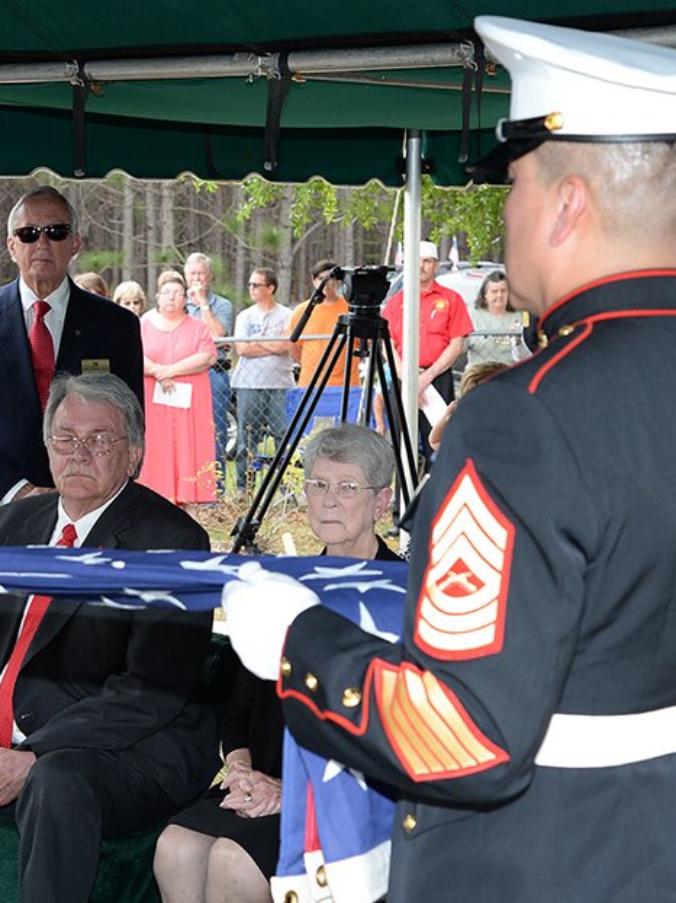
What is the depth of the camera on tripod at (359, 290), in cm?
614.8
